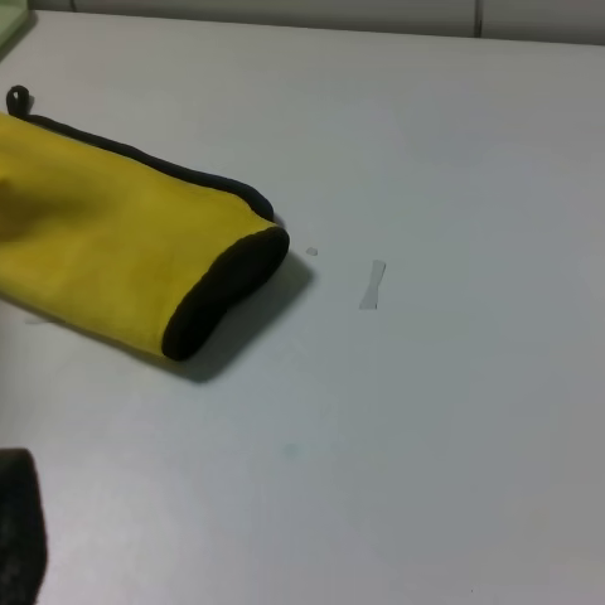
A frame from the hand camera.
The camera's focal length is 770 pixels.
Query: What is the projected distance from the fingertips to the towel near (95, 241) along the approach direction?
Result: 337 millimeters
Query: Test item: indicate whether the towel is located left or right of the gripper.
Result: left
